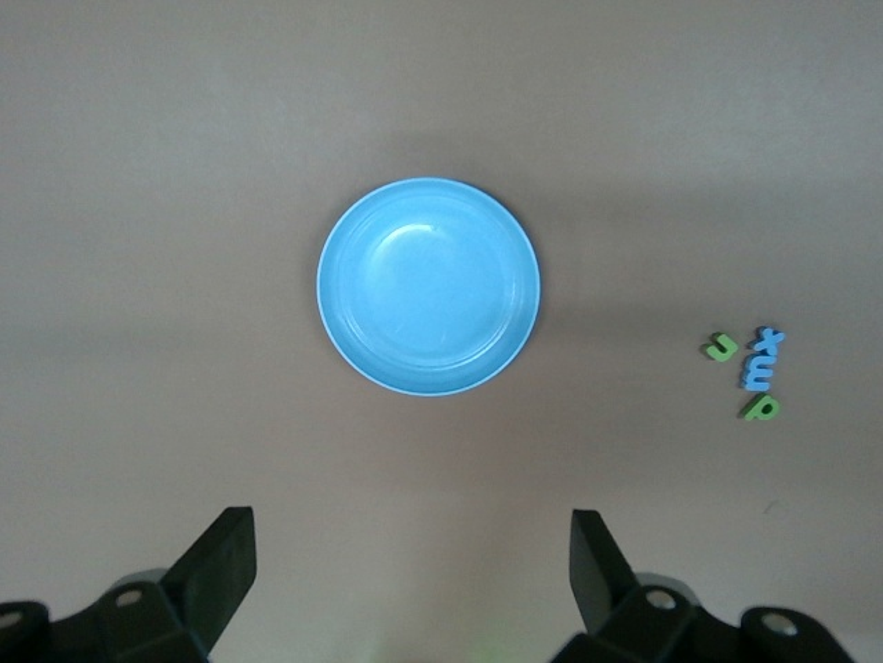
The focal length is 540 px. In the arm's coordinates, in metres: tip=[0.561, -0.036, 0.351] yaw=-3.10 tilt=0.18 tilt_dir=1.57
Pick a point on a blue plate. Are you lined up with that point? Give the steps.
Blue plate: at (429, 286)
Going straight down, the gripper lands at: (437, 305)
Error right in the image ≈ -0.007 m
Error up in the image ≈ 0.018 m
Image right, in the arm's axes = (cos(yaw), sin(yaw)) = (cos(-3.10), sin(-3.10)) = (-0.999, -0.042)
Image up, in the arm's axes = (-sin(yaw), cos(yaw)) = (0.042, -0.999)
Move = error right × image right + error up × image up = -0.007 × (-0.999, -0.042) + 0.018 × (0.042, -0.999) = (0.008, -0.018) m
New position = tip + move = (0.561, -0.036) + (0.008, -0.018) = (0.569, -0.054) m
Distance to move = √(0.008² + (-0.018)²) = 0.01970 m
Lined up (within 0.02 m)? 0.01970 < 0.02, so yes
